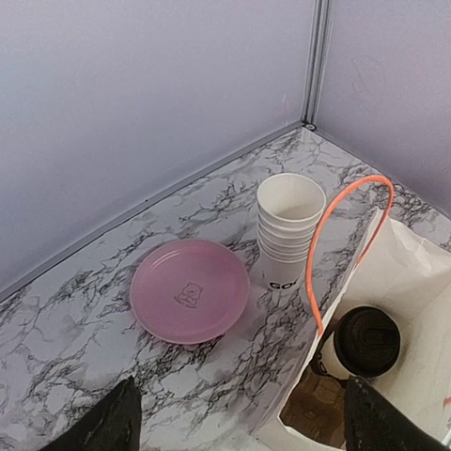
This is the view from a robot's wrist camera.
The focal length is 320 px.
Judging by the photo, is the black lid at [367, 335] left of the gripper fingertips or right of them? right
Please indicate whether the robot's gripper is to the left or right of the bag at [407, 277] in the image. left
